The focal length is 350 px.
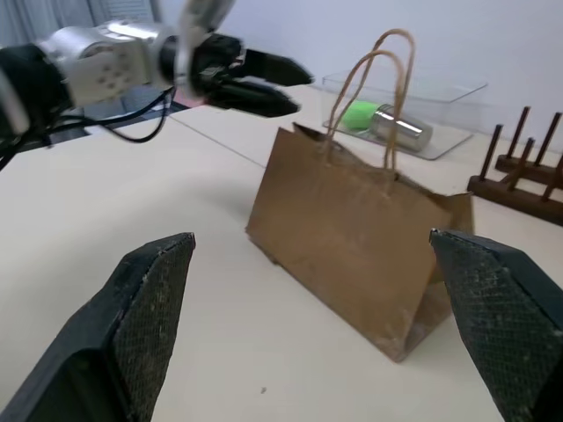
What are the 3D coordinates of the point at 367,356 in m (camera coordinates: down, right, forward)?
(0.110, 0.068, 0.258)

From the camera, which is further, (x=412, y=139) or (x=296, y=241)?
(x=412, y=139)

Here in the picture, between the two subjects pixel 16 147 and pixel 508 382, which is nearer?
pixel 508 382

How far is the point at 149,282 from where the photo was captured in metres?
0.070

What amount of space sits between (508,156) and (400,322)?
1.221ft

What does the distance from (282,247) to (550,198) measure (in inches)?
13.61

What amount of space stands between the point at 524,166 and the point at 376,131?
212mm

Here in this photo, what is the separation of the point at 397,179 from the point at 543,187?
1.075 ft

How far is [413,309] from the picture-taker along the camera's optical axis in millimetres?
233

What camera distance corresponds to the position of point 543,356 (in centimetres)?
6.0

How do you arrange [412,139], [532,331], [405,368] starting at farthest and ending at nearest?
[412,139], [405,368], [532,331]

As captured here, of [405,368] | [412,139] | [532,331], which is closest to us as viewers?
[532,331]

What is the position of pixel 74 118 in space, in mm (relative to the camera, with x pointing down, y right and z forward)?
(-80, -175, 297)

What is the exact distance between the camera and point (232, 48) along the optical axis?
0.311m

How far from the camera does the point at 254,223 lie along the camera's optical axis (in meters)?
0.351

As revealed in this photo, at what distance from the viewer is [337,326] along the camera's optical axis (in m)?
0.281

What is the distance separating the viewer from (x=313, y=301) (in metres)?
0.304

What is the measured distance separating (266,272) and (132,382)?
0.889 feet

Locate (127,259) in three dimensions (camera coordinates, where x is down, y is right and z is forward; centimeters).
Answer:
(1.1, -3.2, 7.5)

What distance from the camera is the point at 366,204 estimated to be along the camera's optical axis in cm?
25.8

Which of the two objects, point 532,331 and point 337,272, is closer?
point 532,331

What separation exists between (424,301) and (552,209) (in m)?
0.244

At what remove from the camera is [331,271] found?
285 millimetres
